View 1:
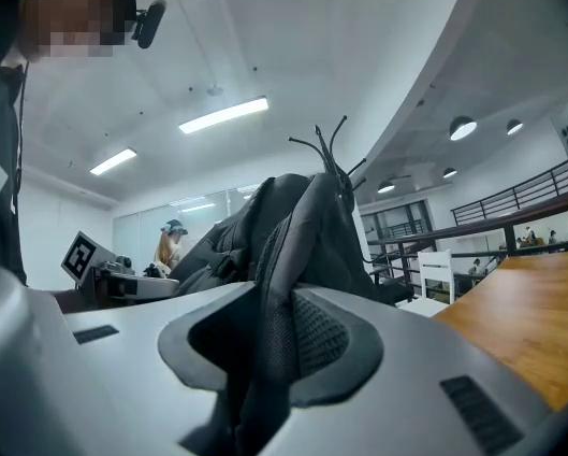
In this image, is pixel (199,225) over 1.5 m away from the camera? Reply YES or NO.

YES

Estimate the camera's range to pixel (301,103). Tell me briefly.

Looks like 2.33 m.

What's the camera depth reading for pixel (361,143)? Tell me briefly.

Around 1.94 m.

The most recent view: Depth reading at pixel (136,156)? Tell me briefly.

About 2.49 m.

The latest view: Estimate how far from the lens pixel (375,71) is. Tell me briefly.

1.12 m or so.

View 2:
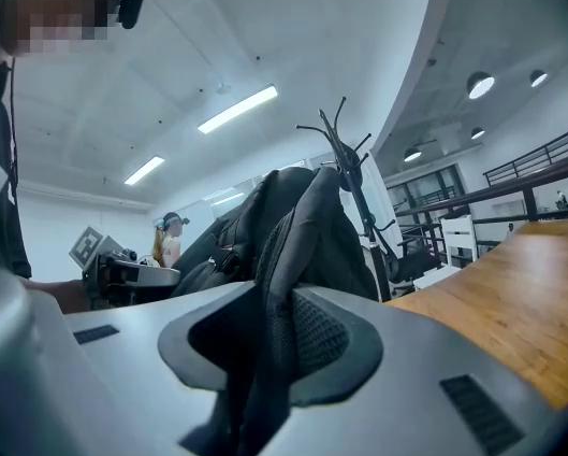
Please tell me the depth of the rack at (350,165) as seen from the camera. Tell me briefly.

0.70 m.

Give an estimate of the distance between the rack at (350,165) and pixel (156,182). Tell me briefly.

Close to 4.70 m.

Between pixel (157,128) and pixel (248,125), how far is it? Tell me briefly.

~1.81 m

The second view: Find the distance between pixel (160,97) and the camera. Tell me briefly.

That's 1.67 m.

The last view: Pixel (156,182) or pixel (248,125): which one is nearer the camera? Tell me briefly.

pixel (248,125)

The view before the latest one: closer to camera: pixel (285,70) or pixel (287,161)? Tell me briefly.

It looks like pixel (285,70) is nearer.

